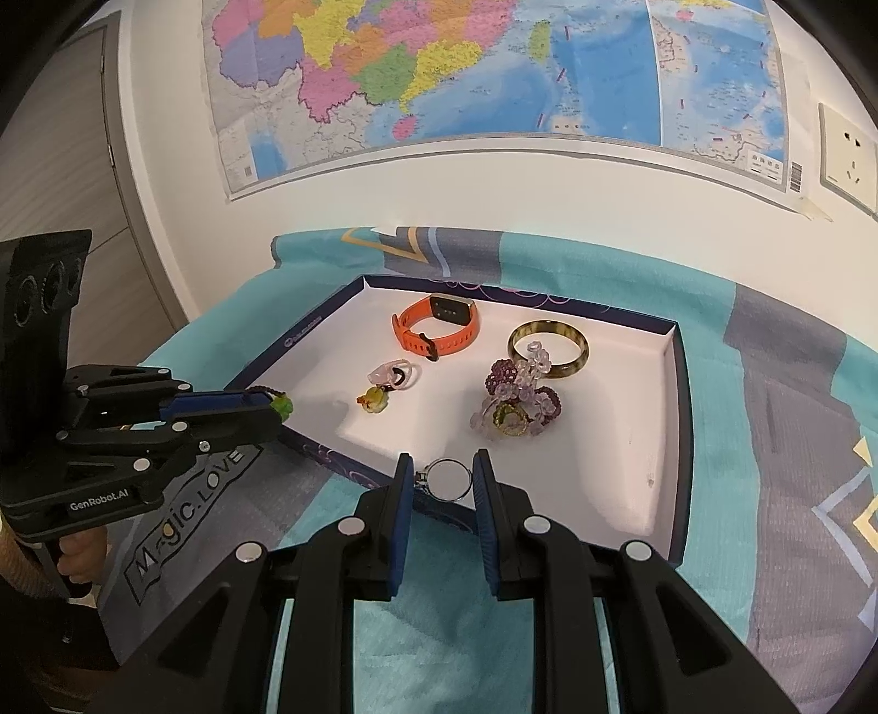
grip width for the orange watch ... 2.7 in
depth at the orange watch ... 11.0 in
